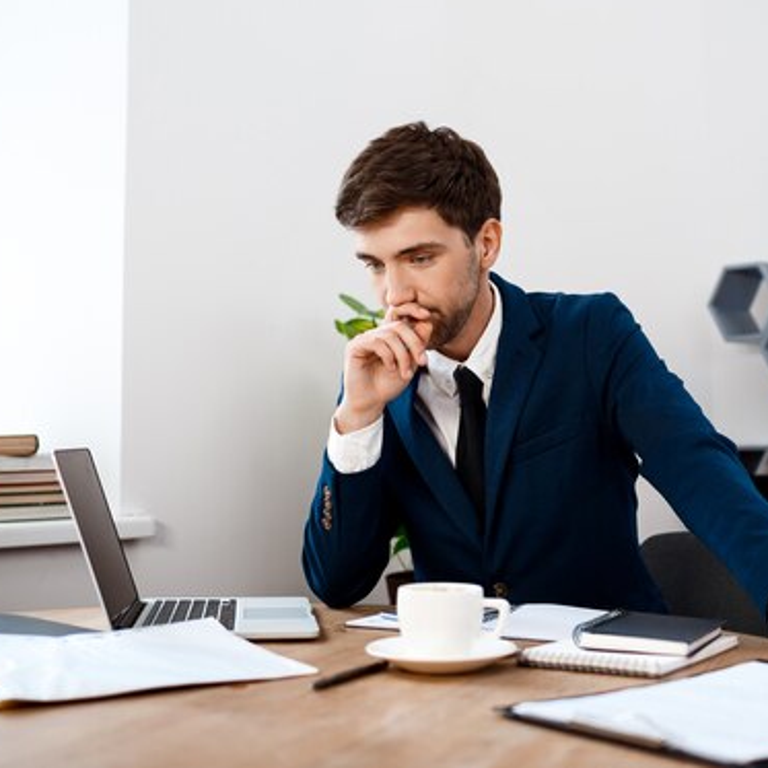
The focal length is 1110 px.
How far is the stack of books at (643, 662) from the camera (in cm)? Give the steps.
Opposite edges: (520, 660), (738, 641)
Actual size ~ 22.2 cm
Apparent size = sqrt((738 - 520)**2 + (660 - 641)**2) = 219 px
Distance = focal length * actual size / apparent size = 1110 * 22.2 / 219 = 112.5 cm
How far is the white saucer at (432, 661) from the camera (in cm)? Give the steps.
Opposite edges: (365, 648), (518, 651)
Actual size ~ 14.8 cm
Apparent size = sqrt((518 - 365)**2 + (651 - 648)**2) = 153 px
Distance = focal length * actual size / apparent size = 1110 * 14.8 / 153 = 107.4 cm
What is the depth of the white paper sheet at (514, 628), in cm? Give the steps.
Opposite edges: (347, 621), (587, 621)
Actual size ~ 29.2 cm
Apparent size = 587 - 347 = 240 px
Distance = focal length * actual size / apparent size = 1110 * 29.2 / 240 = 135.1 cm
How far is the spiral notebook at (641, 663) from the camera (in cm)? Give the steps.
Opposite edges: (518, 656), (738, 646)
Actual size ~ 21.6 cm
Apparent size = sqrt((738 - 518)**2 + (656 - 646)**2) = 220 px
Distance = focal length * actual size / apparent size = 1110 * 21.6 / 220 = 109.0 cm
